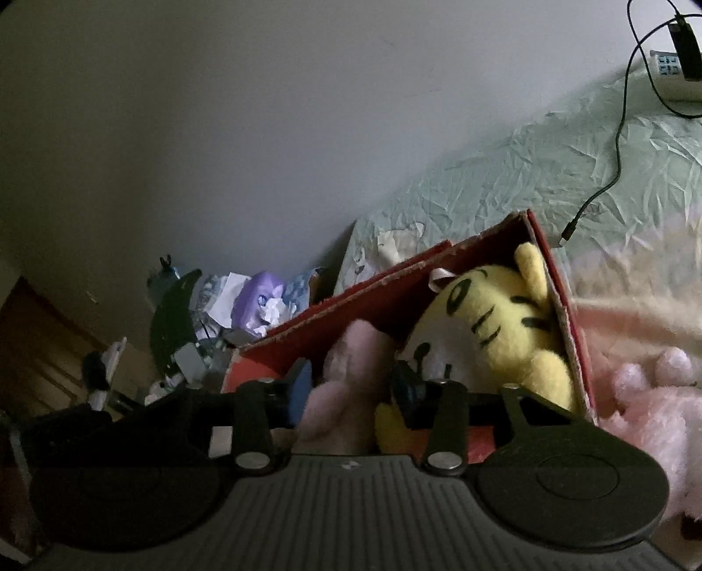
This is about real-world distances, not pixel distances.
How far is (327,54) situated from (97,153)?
641 millimetres

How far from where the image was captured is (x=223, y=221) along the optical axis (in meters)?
0.71

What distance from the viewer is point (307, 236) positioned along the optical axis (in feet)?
2.29

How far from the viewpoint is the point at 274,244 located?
29.09 inches

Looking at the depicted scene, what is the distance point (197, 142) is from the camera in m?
0.55

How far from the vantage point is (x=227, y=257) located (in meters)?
0.81

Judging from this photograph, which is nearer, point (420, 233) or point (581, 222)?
point (581, 222)

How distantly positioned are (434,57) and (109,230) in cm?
100.5

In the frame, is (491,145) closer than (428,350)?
No

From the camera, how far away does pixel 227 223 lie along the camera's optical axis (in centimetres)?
71.4

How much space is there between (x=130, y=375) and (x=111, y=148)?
0.80 meters

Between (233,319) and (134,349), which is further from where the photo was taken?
(134,349)

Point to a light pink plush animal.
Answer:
(650, 409)

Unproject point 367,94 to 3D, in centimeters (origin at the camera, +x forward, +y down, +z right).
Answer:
(44.1, -29.1, 2.3)

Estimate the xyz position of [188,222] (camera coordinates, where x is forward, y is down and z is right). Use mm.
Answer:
(734, -154, -411)

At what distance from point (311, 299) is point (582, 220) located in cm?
47.8

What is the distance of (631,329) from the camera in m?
0.17

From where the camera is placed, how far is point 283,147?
0.54m
